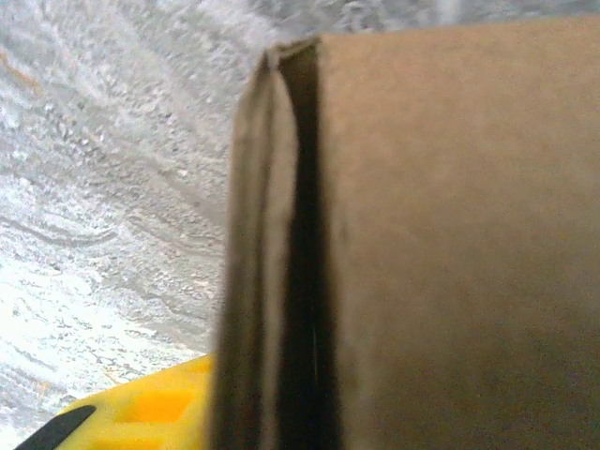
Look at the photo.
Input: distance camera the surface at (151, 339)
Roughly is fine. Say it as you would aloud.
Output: Thirteen centimetres.
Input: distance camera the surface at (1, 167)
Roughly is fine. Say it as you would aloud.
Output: Ten centimetres.
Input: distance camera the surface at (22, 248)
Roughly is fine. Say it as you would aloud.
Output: Eleven centimetres.
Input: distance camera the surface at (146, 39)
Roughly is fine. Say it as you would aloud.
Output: Nine centimetres.
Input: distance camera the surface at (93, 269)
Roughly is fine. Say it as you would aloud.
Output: Twelve centimetres.
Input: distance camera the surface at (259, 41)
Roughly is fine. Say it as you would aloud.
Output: Nine centimetres.
